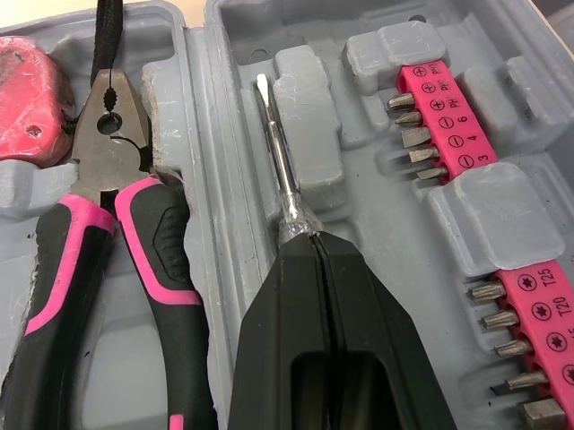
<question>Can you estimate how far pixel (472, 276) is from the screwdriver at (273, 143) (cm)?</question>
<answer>About 7.5 centimetres.</answer>
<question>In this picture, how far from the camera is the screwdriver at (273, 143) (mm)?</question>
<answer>About 121 millimetres.</answer>
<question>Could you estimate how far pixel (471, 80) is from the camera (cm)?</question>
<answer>About 12.2 centimetres.</answer>
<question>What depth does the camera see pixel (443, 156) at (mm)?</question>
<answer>About 112 millimetres.</answer>
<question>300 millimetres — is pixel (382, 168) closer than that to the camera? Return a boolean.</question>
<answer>True</answer>
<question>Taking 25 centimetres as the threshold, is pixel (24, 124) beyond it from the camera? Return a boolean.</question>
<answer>False</answer>
